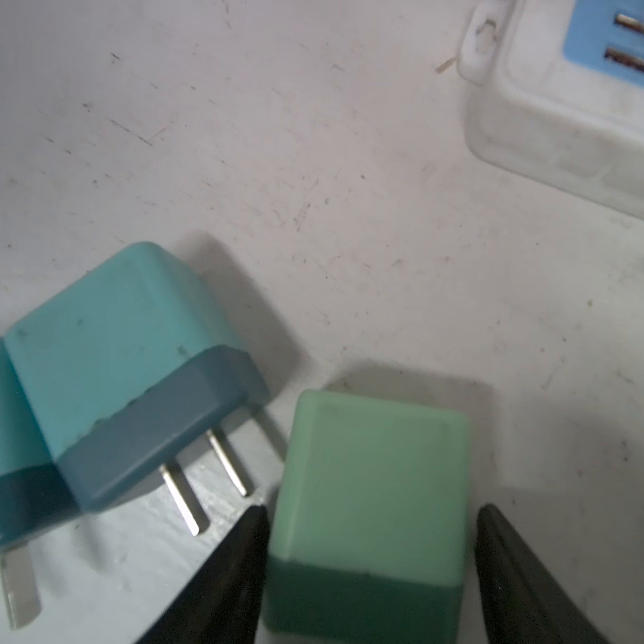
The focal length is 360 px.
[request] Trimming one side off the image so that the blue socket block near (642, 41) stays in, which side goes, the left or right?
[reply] Left
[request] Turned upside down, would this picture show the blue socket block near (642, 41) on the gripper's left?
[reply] Yes
